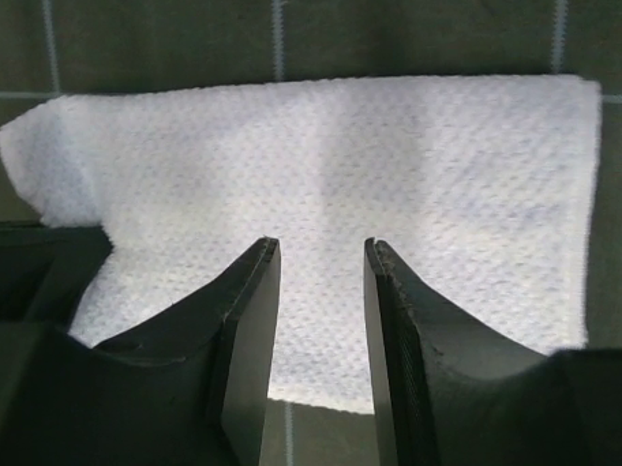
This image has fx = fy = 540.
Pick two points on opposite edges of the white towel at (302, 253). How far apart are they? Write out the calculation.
Actual span: about 13.3 cm
Endpoints: (297, 83), (307, 402)
Span in the image = sqrt((307 - 297)^2 + (402 - 83)^2) = 319 px
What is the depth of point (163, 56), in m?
0.227
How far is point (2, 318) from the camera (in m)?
0.192
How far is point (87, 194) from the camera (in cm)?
23.2
